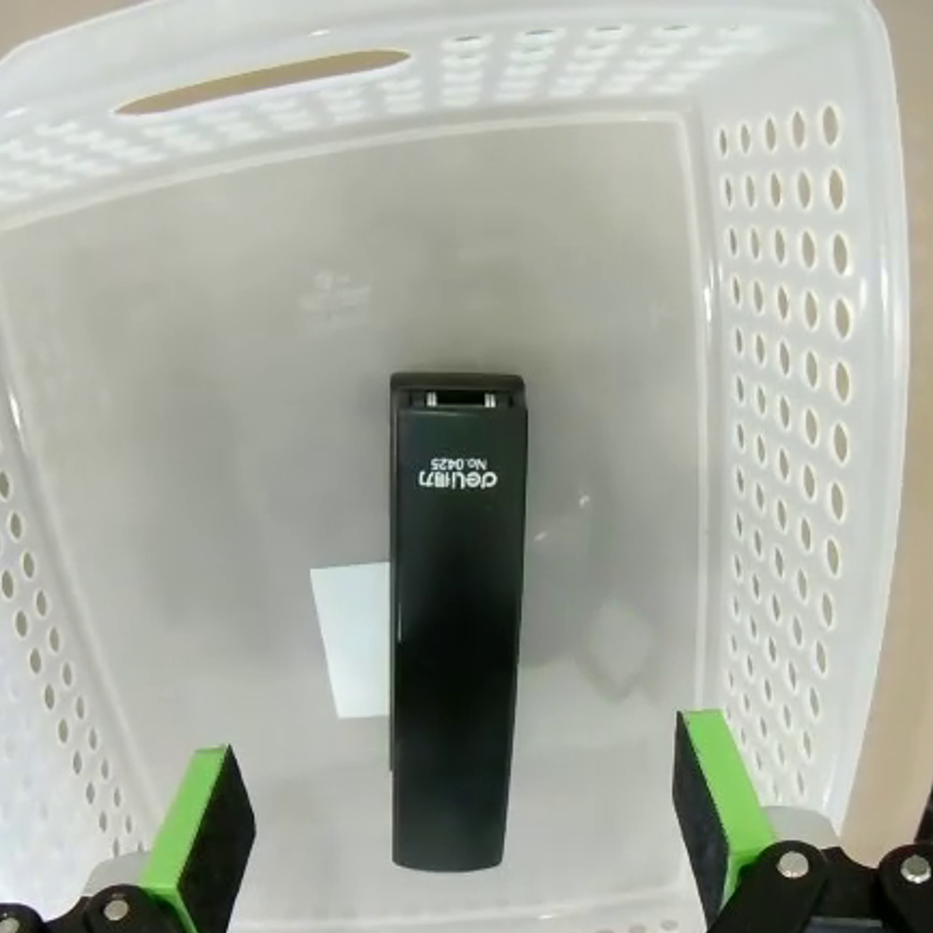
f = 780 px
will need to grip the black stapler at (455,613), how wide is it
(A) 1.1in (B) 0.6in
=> A
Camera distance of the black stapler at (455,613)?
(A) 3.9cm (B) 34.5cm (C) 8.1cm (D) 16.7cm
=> D
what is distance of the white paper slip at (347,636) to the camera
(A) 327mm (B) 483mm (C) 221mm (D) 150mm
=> C
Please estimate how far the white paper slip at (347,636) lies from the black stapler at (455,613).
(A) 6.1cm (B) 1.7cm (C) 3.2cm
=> A
